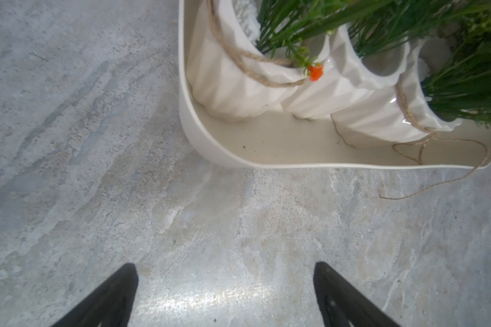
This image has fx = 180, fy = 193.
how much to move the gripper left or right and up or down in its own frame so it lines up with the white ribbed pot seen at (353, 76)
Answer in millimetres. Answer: right: 96 mm, up: 82 mm
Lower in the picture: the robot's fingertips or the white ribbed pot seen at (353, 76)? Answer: the robot's fingertips
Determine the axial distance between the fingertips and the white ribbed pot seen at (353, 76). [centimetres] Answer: 8.9 cm
